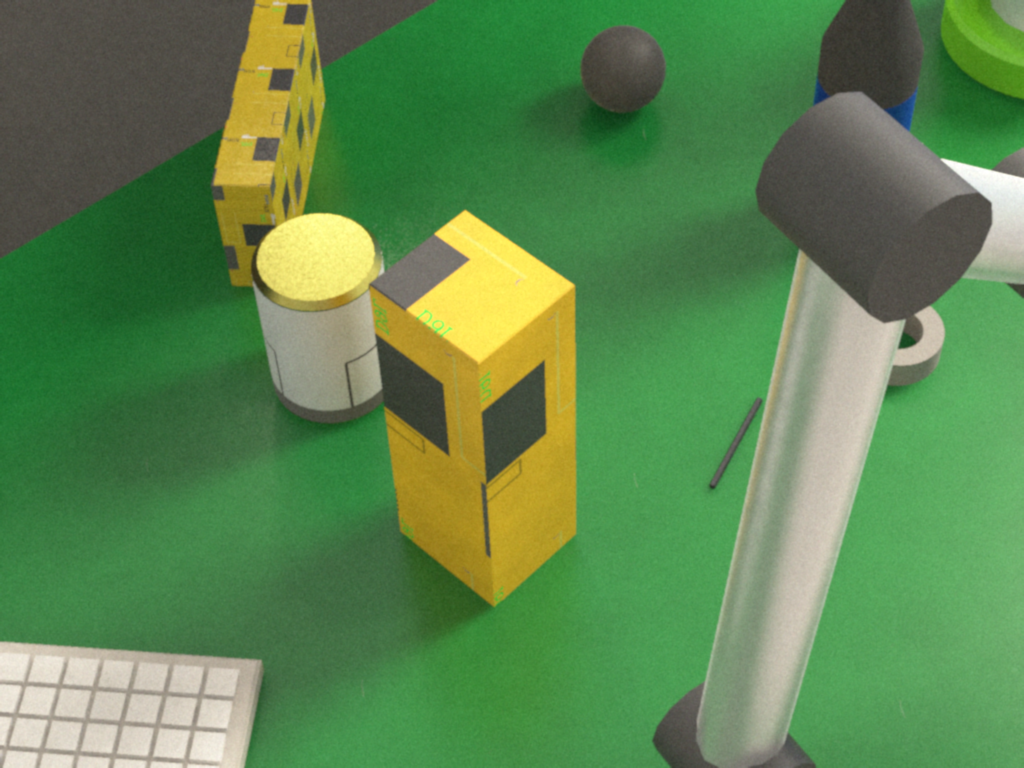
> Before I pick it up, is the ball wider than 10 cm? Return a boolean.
False
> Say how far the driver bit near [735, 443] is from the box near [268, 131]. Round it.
Around 34 cm, point to point.
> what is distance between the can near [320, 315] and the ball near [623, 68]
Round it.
Roughly 32 cm in a straight line.
